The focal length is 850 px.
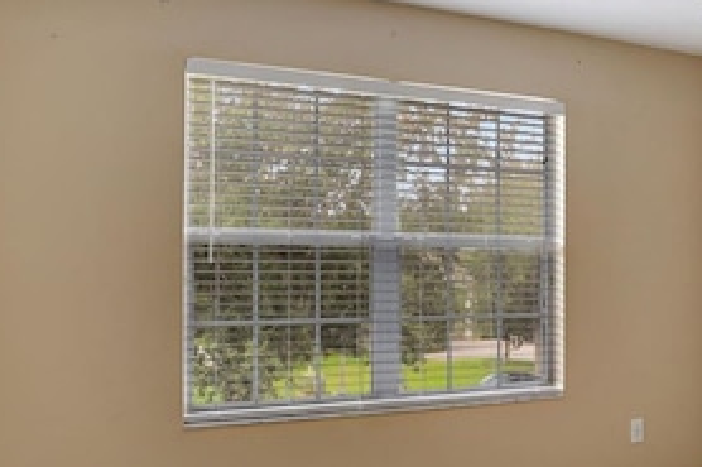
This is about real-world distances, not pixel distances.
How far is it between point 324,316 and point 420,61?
124 cm

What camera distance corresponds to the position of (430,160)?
396cm

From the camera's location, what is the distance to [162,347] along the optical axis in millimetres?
3499

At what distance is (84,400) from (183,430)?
15.0 inches

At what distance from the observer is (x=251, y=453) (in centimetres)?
358

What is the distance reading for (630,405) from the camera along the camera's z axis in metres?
4.28

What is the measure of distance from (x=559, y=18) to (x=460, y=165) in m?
0.85

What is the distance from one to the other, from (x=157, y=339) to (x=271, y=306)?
1.53ft

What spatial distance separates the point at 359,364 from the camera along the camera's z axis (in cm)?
380

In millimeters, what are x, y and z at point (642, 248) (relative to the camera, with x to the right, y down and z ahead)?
(1555, 81, 4349)

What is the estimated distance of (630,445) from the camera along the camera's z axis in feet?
14.0

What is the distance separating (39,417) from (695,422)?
3.23 m

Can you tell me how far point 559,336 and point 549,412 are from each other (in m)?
0.38

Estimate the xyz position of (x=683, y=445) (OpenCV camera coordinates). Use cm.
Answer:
(181, 116, 439)

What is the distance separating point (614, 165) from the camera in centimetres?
431

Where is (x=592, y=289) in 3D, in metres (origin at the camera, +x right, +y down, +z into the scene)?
(1.24, 0.29, 4.23)

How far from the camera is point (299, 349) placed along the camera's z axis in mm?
3702

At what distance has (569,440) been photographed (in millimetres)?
4135
